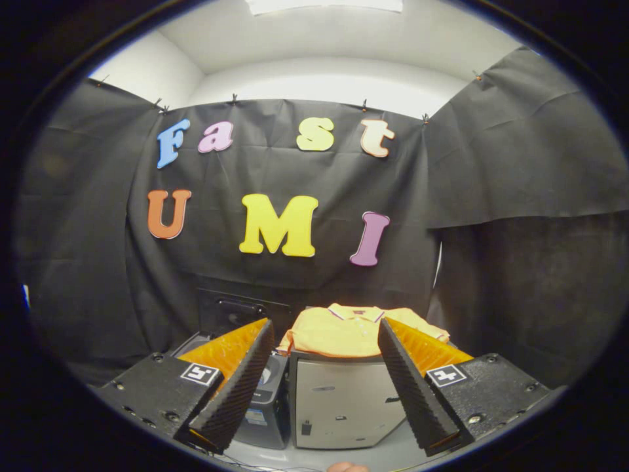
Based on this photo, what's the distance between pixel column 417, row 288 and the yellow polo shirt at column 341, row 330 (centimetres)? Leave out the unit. 64.9
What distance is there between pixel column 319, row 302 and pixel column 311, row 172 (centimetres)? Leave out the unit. 72.8
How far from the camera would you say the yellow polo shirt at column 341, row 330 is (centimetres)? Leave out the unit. 45.2
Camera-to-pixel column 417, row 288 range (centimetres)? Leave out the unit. 92.7
